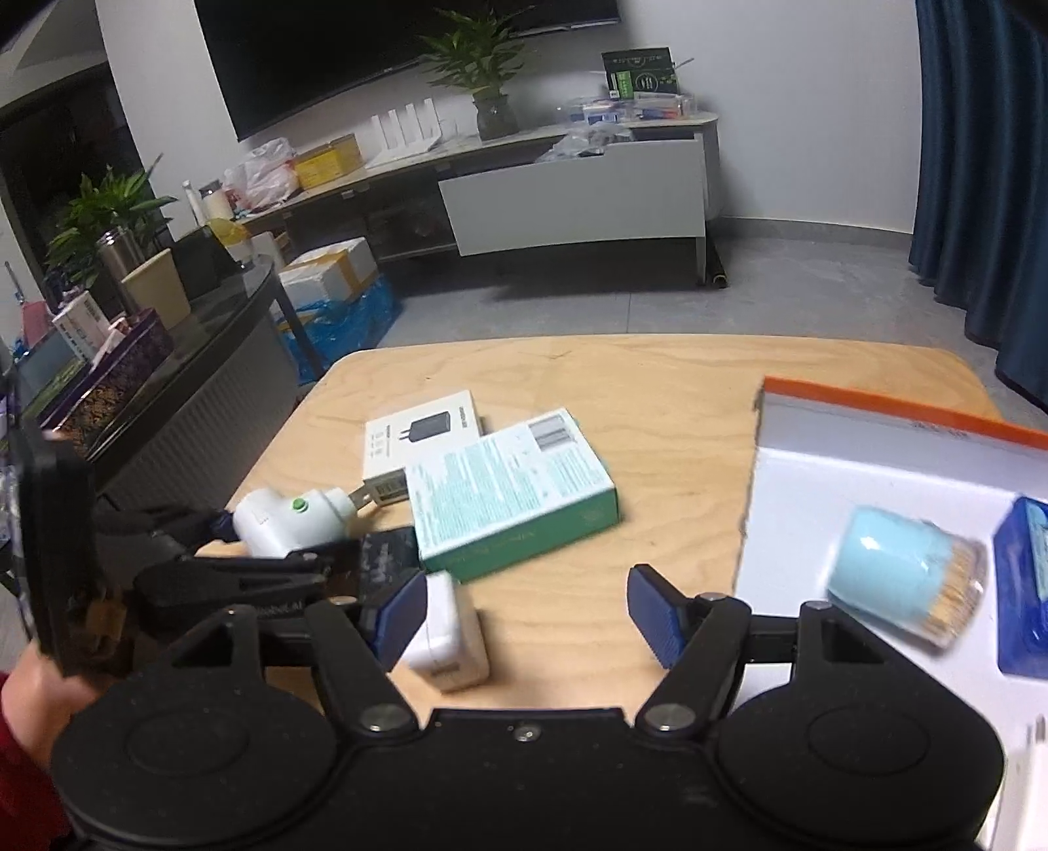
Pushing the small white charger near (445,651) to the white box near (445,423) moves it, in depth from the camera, farther
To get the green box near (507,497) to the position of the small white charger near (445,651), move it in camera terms 2.2 cm to the left, 5.6 cm down and 6.2 cm back.
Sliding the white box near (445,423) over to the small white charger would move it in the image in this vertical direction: down.
